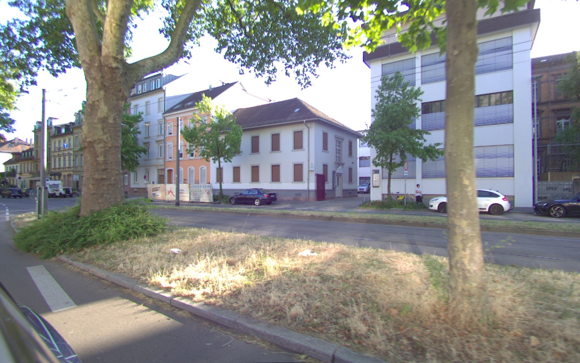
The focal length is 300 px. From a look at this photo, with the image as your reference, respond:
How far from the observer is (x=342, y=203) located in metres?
27.9

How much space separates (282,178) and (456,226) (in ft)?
71.7

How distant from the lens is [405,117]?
759 inches

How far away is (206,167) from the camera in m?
38.2

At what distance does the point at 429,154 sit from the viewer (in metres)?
20.8

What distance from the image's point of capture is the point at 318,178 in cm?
2983

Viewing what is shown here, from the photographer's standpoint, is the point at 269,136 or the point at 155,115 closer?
the point at 269,136

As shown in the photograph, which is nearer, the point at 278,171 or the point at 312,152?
the point at 312,152

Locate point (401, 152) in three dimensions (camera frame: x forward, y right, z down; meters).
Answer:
(20.67, 7.99, -1.83)

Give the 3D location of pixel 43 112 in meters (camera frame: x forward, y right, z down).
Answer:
(15.36, -12.33, -3.39)

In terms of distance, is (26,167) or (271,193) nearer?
(271,193)

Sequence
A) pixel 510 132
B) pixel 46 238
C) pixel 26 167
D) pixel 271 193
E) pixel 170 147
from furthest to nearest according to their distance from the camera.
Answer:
pixel 26 167 > pixel 170 147 > pixel 271 193 > pixel 510 132 > pixel 46 238

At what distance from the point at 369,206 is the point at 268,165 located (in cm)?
1411

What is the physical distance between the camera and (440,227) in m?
11.1

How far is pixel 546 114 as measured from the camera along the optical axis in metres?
34.4

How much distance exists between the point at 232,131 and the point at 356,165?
1765 cm

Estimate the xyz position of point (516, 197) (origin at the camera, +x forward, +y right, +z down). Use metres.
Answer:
(20.75, 15.93, 1.13)

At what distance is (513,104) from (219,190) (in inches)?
997

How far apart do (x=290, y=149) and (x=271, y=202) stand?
7085 mm

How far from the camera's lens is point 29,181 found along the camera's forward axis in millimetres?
73106

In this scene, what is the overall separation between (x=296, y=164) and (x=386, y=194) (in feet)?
30.7

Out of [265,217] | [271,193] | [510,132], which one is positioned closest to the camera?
[265,217]

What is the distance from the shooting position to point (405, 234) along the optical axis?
975 cm
